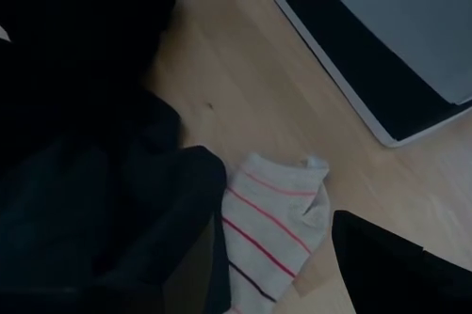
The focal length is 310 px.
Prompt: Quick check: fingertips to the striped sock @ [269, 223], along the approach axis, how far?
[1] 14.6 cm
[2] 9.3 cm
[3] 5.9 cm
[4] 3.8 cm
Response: [2] 9.3 cm

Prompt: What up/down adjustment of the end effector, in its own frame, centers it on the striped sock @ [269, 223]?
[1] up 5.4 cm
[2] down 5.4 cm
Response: [2] down 5.4 cm

